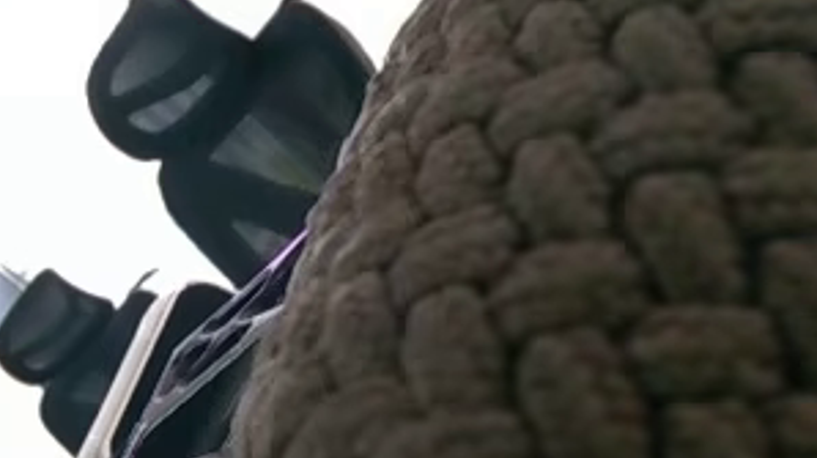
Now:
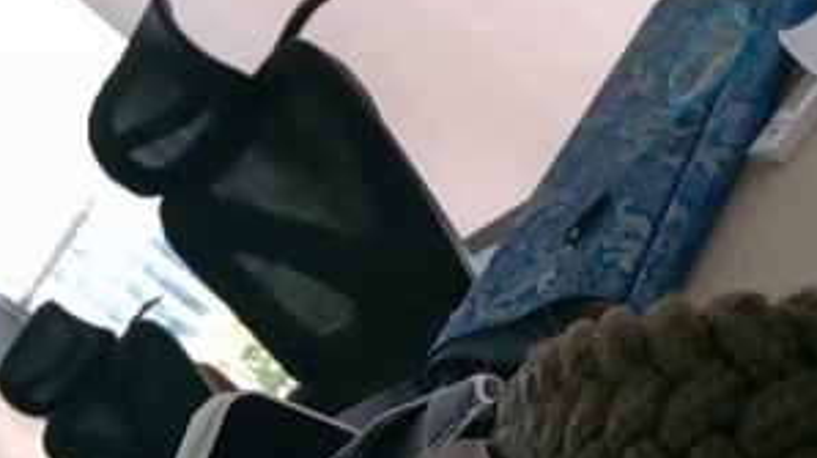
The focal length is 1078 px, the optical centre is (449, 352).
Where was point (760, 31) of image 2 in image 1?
out of view
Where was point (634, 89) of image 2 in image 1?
hidden
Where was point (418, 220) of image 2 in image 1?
hidden
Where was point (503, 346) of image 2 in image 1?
hidden
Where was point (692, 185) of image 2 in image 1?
hidden
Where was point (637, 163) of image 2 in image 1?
hidden
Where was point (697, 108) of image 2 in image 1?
hidden
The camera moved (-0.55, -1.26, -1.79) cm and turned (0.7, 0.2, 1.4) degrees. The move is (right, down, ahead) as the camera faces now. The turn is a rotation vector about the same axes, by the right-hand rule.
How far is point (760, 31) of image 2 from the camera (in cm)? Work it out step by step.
In image 1: out of view, so can't triangulate
Depth by eye ~ 67.8 cm
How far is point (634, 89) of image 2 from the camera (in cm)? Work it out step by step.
In image 1: hidden, so can't triangulate
Depth by eye ~ 77.2 cm
